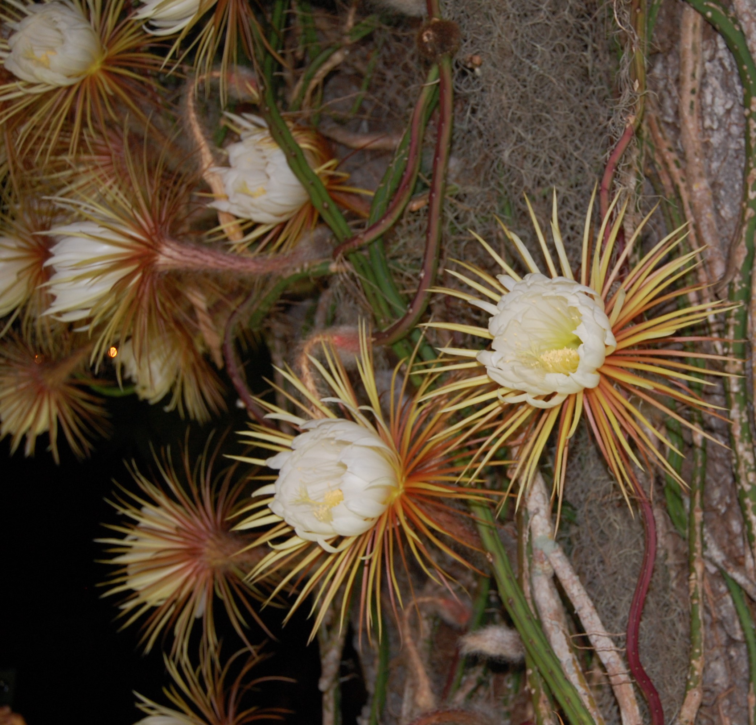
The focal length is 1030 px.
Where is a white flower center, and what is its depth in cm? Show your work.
Location: (546, 340)
Endpoints: (512, 402), (576, 282)
Apparent span = √((576 − 512)² + (402 − 282)²) = 136 px
Physical span ≈ 12.4 cm
Depth = focal length × physical span / apparent span = 1030 × 12.4 / 136 = 93.9 cm
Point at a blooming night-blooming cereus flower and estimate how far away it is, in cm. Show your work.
Location: (580, 349)
Endpoints: (451, 409), (701, 288)
Apparent span = √((701 − 451)² + (409 − 288)²) = 278 px
Physical span ≈ 26.1 cm
Depth = focal length × physical span / apparent span = 1030 × 26.1 / 278 = 96.7 cm
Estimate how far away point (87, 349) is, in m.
1.425
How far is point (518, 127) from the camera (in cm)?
118.7
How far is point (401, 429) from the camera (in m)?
1.092
